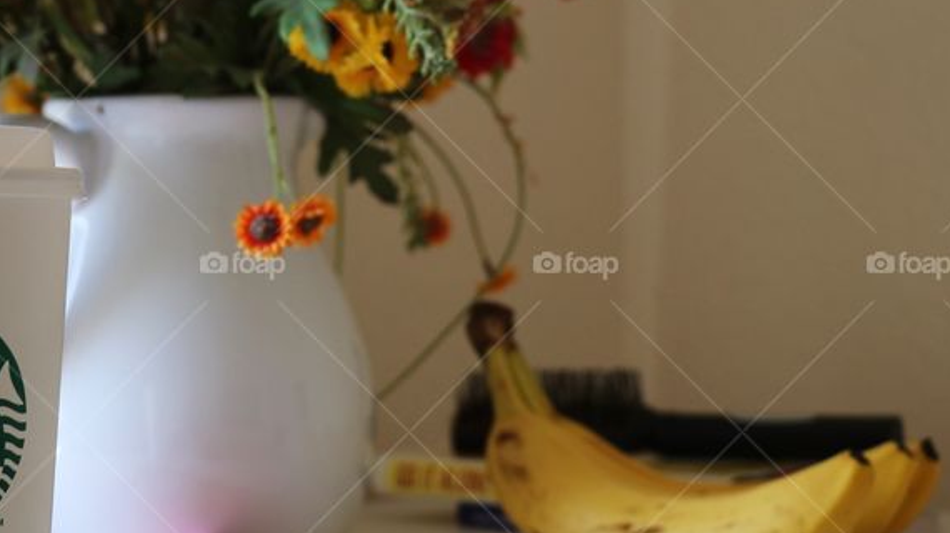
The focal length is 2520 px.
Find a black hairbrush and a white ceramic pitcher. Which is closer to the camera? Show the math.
Black hairbrush: pixel (675, 428), depth ~ 120.6 cm
White ceramic pitcher: pixel (199, 342), depth ~ 92.3 cm
Depths: 92.3 < 120.6
Closer to the camera: white ceramic pitcher
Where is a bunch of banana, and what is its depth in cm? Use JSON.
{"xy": [672, 510], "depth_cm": 93.8}
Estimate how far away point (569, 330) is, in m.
1.43
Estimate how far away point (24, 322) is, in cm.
69.8
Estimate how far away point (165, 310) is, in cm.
92.2
